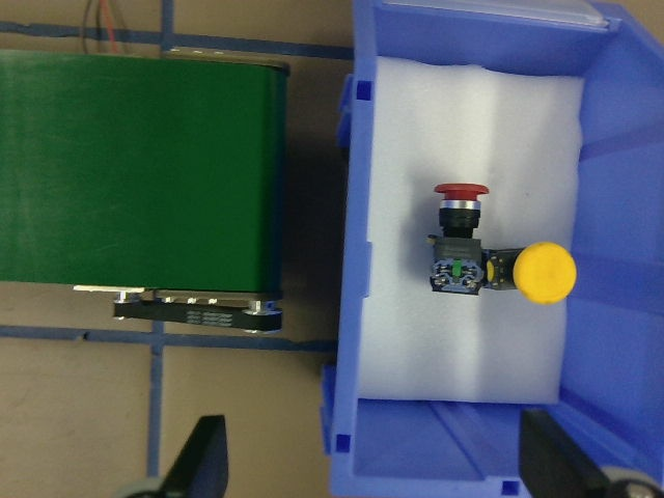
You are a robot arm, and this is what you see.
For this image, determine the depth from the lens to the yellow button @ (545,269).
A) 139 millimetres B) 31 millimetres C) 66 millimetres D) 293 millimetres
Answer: D
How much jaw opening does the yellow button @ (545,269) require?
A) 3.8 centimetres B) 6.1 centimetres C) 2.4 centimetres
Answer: A
